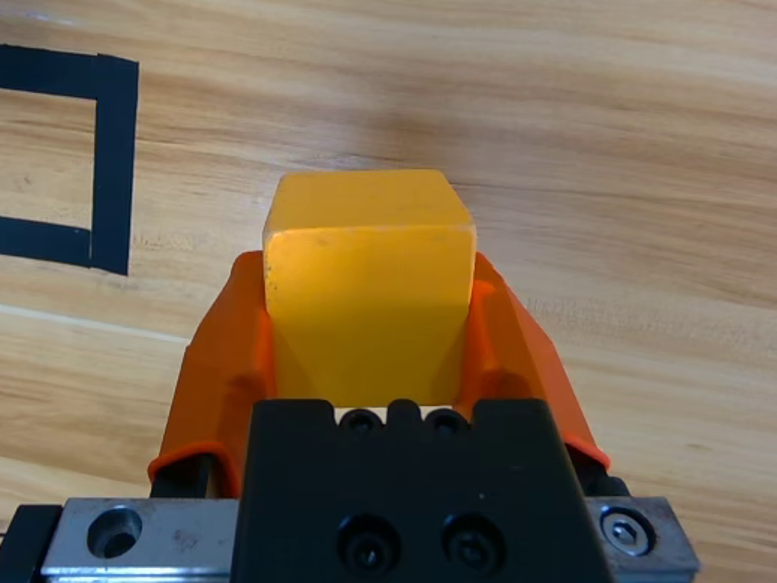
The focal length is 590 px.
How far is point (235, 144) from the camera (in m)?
0.267
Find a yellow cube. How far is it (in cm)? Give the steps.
Pixel: (369, 249)
Edge pixels: (265, 287), (470, 287)
Size in the image = 470 - 265 = 205 px
Real size ~ 4.1 cm
Distance = focal length * real size / size in the image = 590 * 4.1 / 205 = 11.8 cm
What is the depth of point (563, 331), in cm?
27.0
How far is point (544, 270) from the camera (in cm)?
26.4
